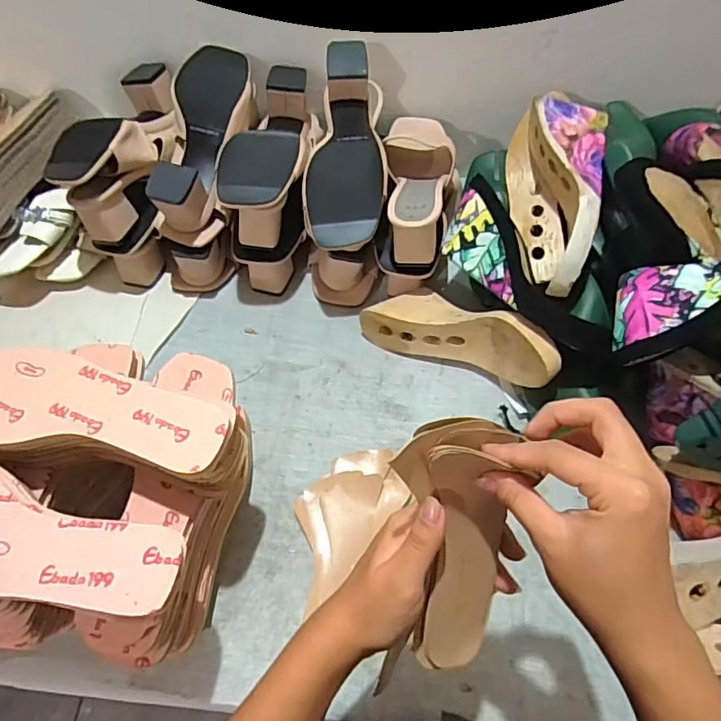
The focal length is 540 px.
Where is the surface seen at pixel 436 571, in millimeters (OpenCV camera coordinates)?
(45, 124, 320)

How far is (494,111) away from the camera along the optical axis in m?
0.731

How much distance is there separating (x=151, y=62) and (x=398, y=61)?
318mm

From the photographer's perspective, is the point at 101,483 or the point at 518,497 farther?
the point at 101,483

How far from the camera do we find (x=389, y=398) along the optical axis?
24.91 inches

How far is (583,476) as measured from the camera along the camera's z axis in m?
0.258

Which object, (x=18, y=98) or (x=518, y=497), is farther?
(x=18, y=98)

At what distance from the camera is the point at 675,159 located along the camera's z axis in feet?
1.904

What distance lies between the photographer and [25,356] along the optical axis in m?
0.452

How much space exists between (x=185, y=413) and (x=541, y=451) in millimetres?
271

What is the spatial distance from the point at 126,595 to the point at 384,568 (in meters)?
0.176

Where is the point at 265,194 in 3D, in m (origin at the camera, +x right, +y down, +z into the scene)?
(-0.103, -0.181, 0.592)

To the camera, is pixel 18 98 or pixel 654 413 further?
pixel 18 98

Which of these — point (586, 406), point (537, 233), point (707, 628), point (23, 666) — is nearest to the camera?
point (586, 406)

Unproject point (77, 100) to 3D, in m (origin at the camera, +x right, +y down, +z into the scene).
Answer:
(-0.400, -0.368, 0.770)

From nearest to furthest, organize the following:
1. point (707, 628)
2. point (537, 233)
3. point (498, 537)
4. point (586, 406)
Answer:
point (586, 406), point (498, 537), point (707, 628), point (537, 233)

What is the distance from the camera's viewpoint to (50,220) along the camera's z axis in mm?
693

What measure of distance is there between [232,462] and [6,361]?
0.205m

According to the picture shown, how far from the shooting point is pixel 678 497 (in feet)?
1.654

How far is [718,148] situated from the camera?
0.548 meters

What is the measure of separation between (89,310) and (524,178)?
0.577 metres

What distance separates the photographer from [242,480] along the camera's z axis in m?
0.547

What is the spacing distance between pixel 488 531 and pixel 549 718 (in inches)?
9.98
